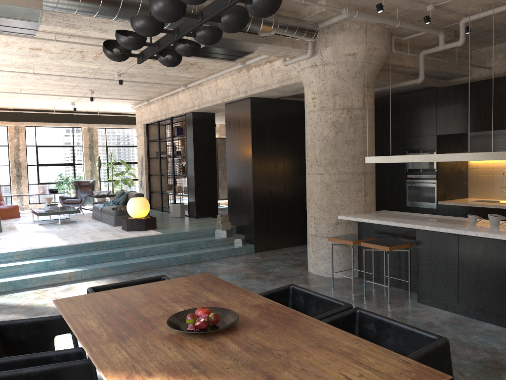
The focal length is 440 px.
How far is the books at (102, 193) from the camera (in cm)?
1164.3
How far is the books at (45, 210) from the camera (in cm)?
1020.0
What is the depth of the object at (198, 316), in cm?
266.7
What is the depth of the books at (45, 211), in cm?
1019.5
